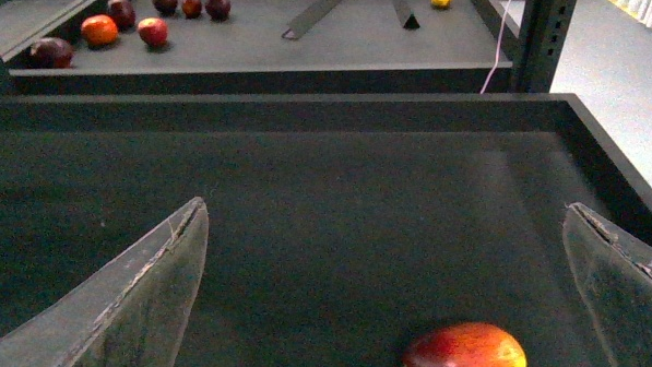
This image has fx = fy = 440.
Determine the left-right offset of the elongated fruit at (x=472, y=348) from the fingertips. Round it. 4 in right.
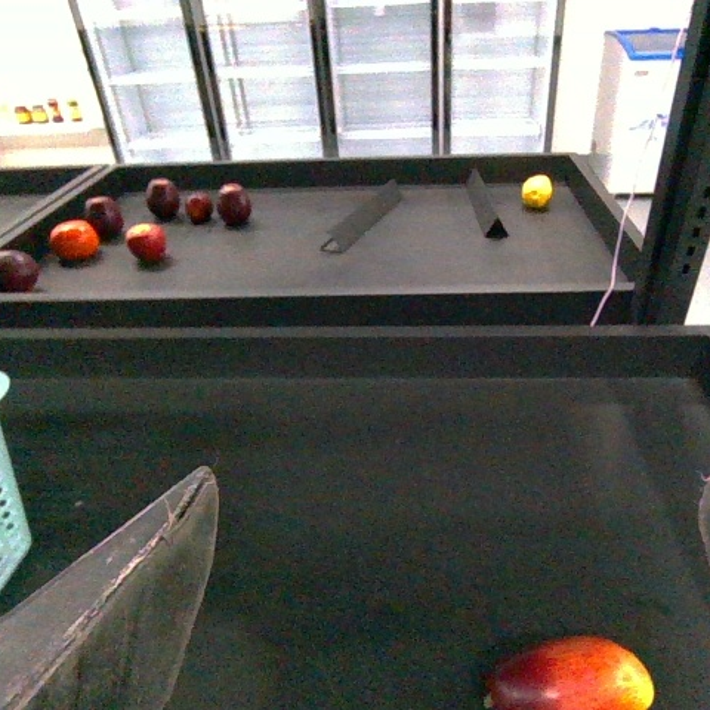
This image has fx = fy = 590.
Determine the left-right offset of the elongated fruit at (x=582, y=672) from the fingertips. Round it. 5 in right.
